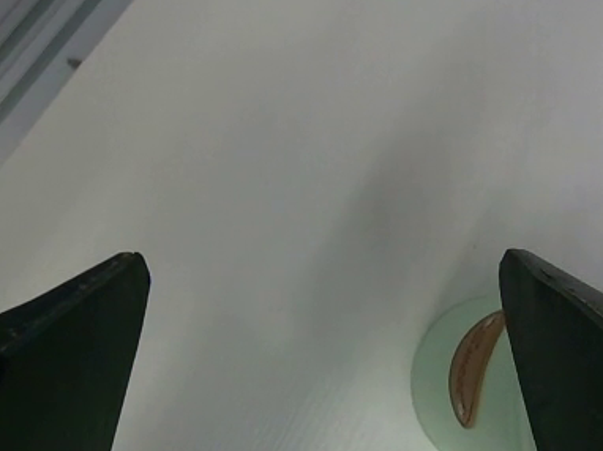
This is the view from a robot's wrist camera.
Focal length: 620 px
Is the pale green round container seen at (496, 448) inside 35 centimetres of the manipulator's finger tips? Yep
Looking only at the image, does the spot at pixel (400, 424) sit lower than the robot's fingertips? Yep
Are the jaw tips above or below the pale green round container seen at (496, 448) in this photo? Above
